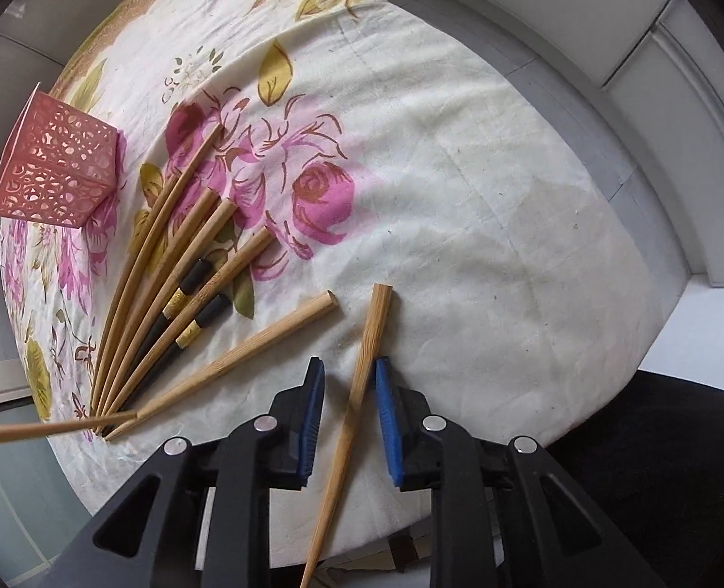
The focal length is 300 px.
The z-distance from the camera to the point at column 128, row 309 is 0.153 metres.
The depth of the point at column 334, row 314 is 0.130 metres.
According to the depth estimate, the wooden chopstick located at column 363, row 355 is 0.125 metres from the camera.
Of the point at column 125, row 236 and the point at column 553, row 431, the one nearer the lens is the point at column 553, row 431.
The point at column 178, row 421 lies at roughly 0.147 metres from the camera.
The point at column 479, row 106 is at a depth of 0.117 metres.
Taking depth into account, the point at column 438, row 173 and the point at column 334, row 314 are 0.077 metres apart.
